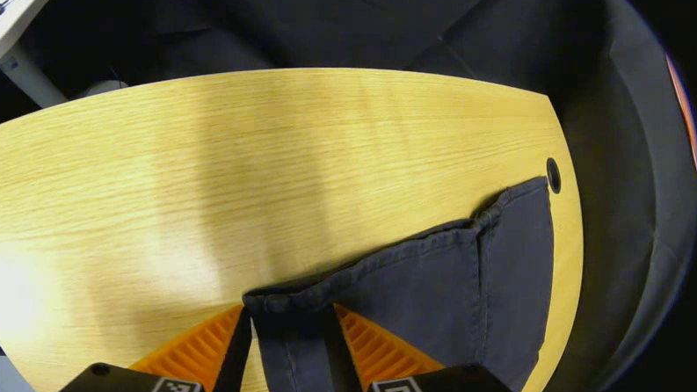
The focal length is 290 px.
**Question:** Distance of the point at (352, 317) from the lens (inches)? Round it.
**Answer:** 5 in

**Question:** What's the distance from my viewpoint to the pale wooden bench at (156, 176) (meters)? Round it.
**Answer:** 0.13 m

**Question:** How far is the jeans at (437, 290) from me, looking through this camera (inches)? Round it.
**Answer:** 7 in

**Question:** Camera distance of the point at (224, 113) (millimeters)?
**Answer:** 150 mm

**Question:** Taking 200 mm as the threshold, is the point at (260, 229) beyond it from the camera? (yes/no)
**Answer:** no

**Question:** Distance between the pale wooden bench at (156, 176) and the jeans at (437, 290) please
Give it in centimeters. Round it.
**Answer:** 20 cm

